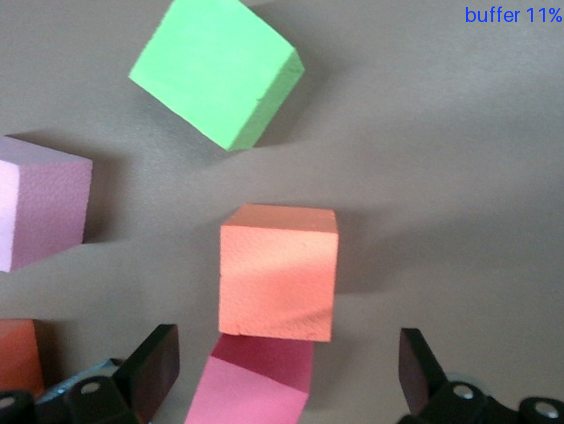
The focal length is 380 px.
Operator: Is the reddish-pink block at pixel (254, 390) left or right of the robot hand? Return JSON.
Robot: {"value": "left"}
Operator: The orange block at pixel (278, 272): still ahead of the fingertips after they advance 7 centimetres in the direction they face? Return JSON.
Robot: {"value": false}
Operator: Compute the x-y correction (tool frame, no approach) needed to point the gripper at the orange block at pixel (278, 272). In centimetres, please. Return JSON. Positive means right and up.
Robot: {"right_cm": -0.7, "up_cm": 2.5}
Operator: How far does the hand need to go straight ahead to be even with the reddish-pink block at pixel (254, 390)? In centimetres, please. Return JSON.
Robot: {"value_cm": 4.0}
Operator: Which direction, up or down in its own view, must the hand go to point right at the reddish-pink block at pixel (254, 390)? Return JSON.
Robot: {"value": "down"}
